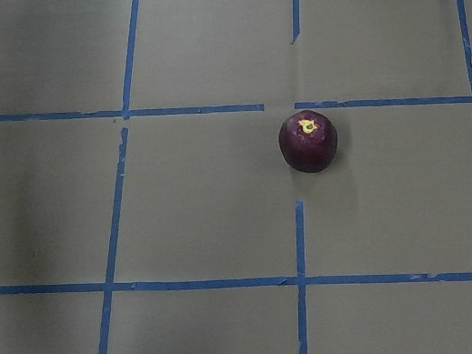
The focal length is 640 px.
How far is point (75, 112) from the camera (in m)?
0.902
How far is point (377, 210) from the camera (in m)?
0.818
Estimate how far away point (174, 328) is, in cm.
77.1
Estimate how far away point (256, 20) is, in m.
0.947
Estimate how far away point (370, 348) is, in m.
0.750
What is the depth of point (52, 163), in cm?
86.9
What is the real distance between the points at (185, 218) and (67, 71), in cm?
29.4
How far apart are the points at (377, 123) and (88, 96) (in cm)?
41.1
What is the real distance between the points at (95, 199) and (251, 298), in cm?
24.8
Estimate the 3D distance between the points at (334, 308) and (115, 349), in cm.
26.8
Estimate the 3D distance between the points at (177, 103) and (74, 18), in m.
0.226
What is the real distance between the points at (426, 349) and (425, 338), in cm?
1.2
